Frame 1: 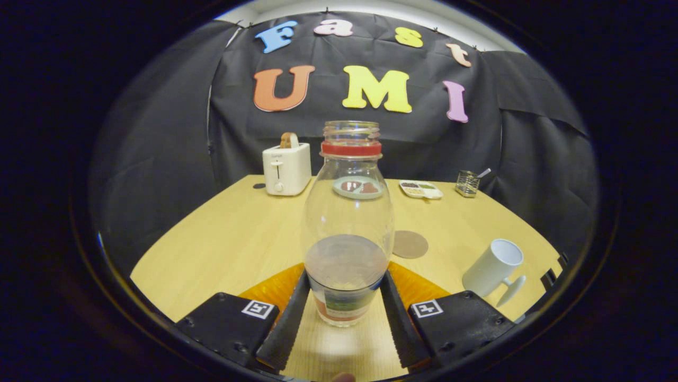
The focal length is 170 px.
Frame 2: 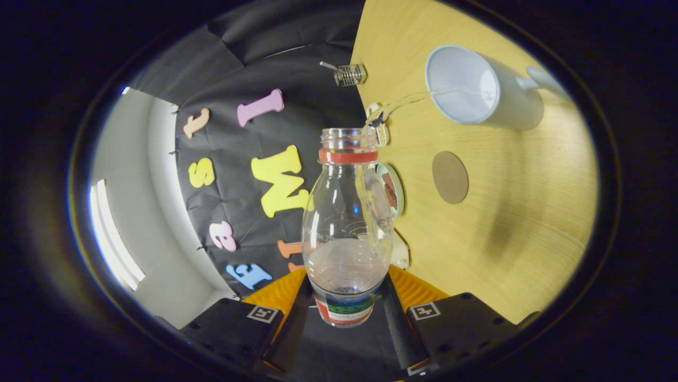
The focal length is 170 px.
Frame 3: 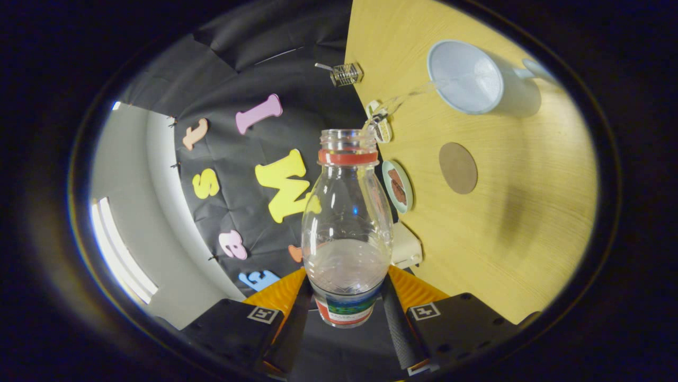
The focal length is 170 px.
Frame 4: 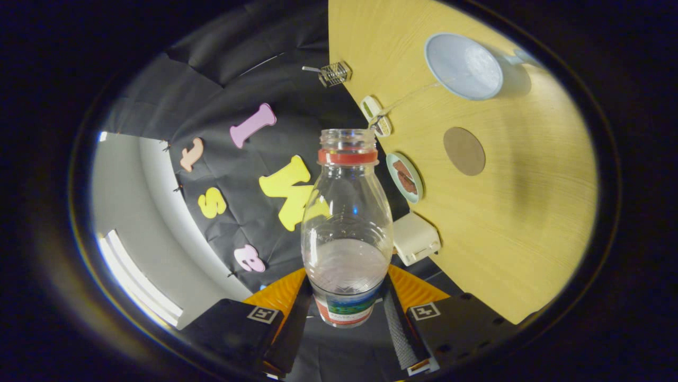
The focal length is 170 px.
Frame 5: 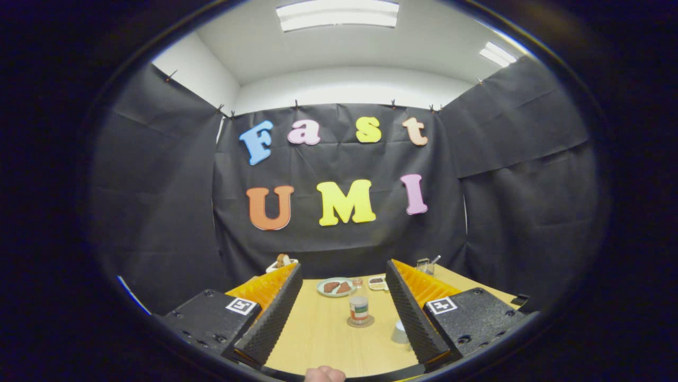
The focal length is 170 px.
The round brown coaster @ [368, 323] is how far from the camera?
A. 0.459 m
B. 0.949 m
A
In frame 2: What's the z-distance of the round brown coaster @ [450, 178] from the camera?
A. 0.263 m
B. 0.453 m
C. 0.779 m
A
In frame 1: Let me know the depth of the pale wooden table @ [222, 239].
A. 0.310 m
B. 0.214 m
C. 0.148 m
A
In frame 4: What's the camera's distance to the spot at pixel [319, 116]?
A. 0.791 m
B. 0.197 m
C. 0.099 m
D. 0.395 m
A
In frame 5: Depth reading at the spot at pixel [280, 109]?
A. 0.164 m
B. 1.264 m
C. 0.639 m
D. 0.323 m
B
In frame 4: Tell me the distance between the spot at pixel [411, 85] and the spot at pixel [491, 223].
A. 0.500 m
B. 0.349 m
B
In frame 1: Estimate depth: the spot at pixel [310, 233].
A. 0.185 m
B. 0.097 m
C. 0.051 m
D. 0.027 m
B
